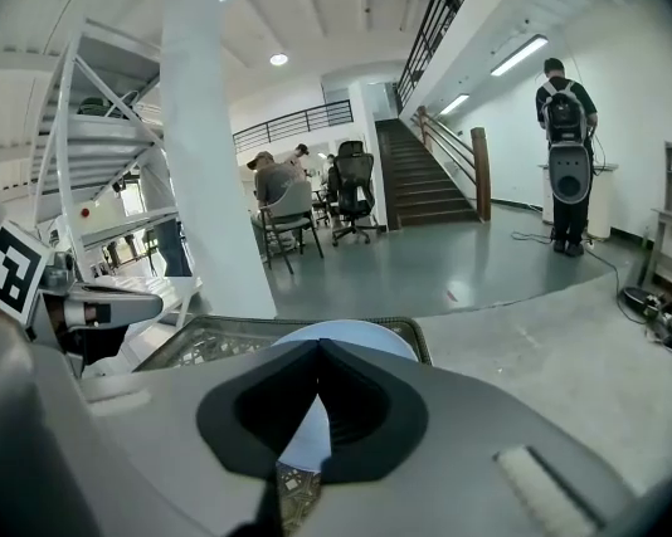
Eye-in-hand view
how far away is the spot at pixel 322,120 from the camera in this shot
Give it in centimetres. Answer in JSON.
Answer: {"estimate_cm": 507.1}
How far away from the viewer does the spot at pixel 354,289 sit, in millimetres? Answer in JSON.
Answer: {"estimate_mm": 1302}
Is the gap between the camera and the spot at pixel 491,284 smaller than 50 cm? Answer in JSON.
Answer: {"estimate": false}
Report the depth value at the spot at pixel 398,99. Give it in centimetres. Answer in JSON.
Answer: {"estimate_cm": 447.9}
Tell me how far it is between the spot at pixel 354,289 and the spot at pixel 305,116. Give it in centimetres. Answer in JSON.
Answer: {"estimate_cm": 632.8}
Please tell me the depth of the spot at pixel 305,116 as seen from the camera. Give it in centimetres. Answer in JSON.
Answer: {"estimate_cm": 496.6}
